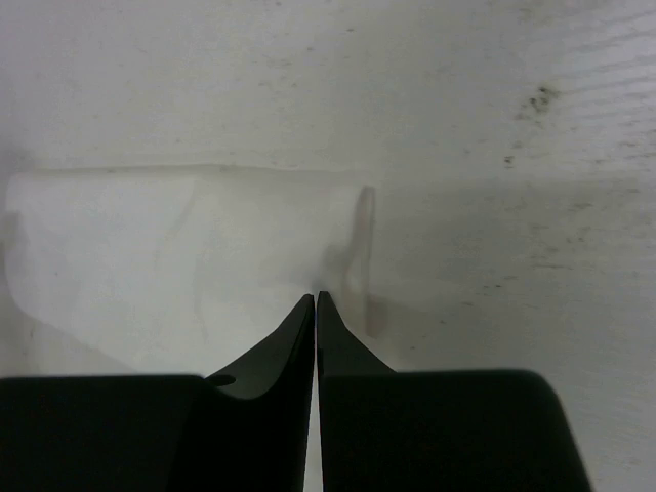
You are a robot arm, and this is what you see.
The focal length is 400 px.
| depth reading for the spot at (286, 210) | 17.7 centimeters. |
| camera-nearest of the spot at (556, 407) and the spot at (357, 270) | The spot at (556, 407). |
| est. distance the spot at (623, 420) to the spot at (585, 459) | 1.9 centimeters. |
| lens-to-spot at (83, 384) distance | 3.4 centimeters. |
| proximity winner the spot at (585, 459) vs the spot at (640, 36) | The spot at (640, 36). |
